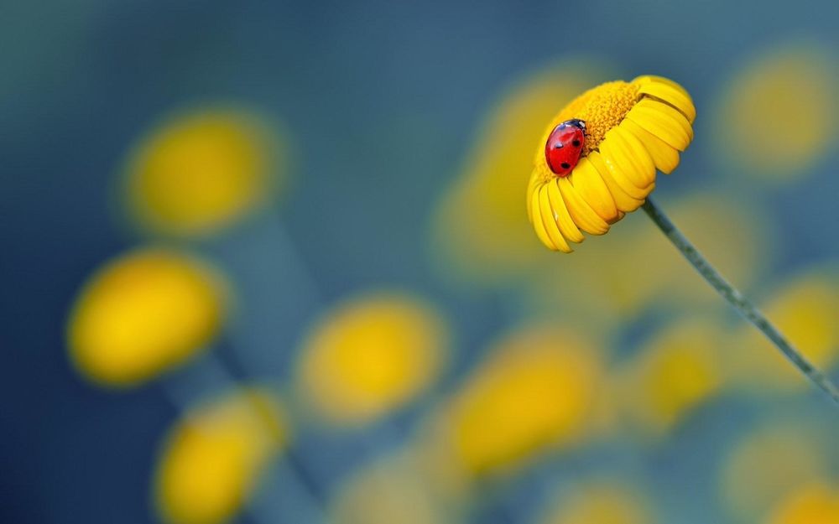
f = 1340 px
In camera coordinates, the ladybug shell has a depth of 17 centimetres.
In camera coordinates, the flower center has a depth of 17 centimetres.
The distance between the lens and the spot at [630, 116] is 17 centimetres.
